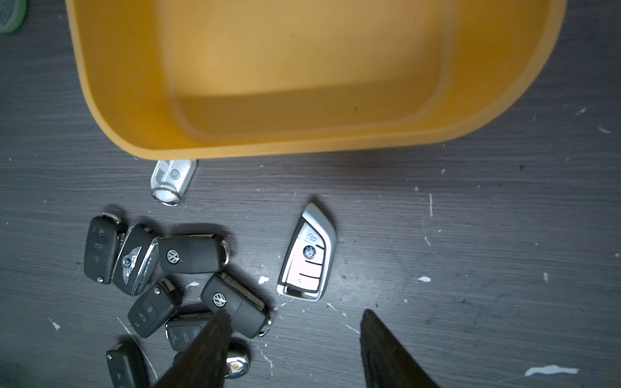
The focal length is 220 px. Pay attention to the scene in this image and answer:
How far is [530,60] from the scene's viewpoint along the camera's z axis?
0.301 feet

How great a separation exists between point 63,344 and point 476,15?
51.0cm

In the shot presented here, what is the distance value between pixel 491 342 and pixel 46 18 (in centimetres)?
48.0

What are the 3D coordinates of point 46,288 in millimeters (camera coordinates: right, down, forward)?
(-316, 108, 268)

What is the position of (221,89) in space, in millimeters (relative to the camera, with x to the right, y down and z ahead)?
(-65, -80, 177)

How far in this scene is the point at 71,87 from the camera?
0.217m

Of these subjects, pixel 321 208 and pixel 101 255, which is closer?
pixel 321 208

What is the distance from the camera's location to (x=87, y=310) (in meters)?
0.258

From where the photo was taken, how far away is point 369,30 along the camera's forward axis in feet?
0.493

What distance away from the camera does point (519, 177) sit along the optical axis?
0.151 metres

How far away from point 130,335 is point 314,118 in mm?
301

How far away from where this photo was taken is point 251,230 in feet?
0.651

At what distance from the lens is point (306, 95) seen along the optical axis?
0.545 ft

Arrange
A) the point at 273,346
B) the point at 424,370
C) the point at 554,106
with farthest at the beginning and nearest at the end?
the point at 273,346 → the point at 424,370 → the point at 554,106

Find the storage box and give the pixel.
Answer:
[302,144]

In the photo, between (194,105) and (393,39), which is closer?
(393,39)

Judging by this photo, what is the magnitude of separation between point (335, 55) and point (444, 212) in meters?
0.136

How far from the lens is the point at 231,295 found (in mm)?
191
